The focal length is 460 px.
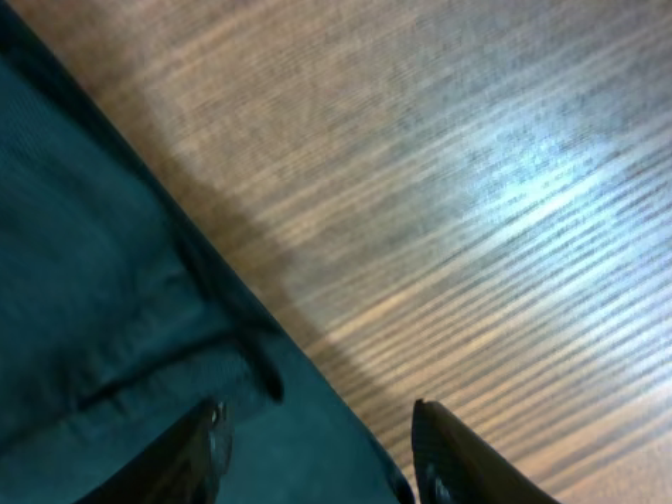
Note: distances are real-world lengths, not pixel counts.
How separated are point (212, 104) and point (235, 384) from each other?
83mm

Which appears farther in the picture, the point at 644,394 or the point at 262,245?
the point at 644,394

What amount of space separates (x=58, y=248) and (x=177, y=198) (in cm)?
3.3

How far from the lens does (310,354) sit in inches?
5.80

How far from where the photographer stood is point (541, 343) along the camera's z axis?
0.543ft

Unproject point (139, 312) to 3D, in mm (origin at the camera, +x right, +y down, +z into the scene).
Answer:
(-55, 17, 125)

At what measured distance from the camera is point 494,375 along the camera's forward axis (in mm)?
168

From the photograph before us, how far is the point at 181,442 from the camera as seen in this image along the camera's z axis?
71mm

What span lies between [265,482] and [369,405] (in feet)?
0.154

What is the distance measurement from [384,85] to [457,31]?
0.022 m

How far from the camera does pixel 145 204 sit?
11.3 centimetres

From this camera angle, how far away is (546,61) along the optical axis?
4.80 inches

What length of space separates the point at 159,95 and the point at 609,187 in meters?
0.132

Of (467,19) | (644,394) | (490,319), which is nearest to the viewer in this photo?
(467,19)

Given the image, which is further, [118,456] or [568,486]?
[568,486]

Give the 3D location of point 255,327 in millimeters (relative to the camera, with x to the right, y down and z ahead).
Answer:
(-24, 22, 135)

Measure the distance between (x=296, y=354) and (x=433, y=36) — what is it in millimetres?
97

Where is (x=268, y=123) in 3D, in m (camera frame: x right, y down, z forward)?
(-0.017, -0.032, 0.114)

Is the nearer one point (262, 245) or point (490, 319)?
point (262, 245)

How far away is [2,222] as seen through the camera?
0.110m

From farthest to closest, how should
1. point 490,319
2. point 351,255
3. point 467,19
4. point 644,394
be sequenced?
point 644,394, point 490,319, point 351,255, point 467,19

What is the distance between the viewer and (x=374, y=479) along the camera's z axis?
0.174m

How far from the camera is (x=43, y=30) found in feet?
0.314
